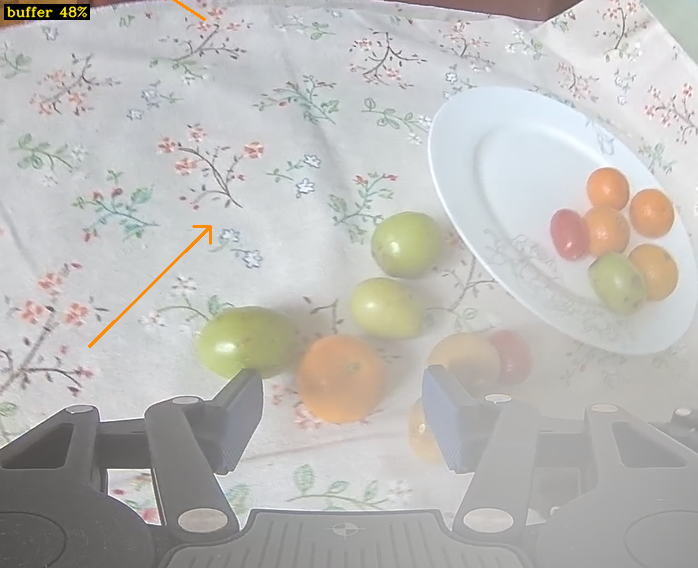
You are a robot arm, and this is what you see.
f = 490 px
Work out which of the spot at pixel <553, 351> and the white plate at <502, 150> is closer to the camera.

The spot at pixel <553, 351>.

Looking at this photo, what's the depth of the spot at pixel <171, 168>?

8.9 inches.

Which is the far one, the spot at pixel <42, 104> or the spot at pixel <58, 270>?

The spot at pixel <42, 104>.

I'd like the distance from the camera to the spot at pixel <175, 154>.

9.1 inches.

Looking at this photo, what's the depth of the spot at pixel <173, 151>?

9.1 inches.

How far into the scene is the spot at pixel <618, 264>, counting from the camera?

9.1 inches.

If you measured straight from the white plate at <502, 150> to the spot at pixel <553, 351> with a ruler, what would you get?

5.3 inches.

